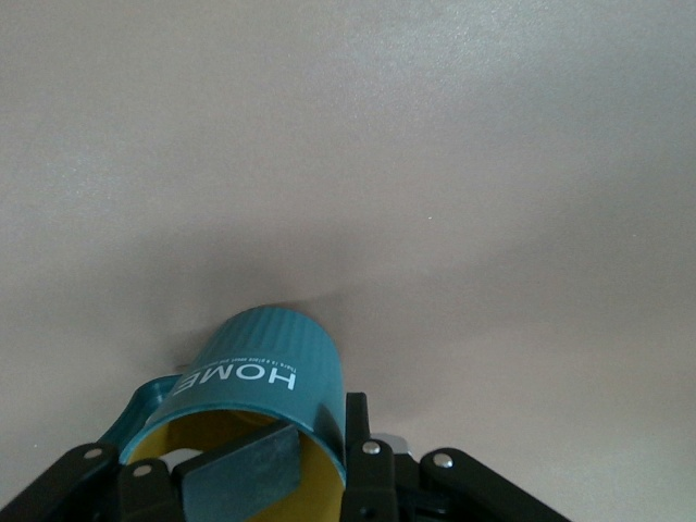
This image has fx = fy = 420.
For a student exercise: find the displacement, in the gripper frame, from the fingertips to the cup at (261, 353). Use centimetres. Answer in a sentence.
Move the gripper 2.4 centimetres left, 2.3 centimetres up and 0.5 centimetres forward.
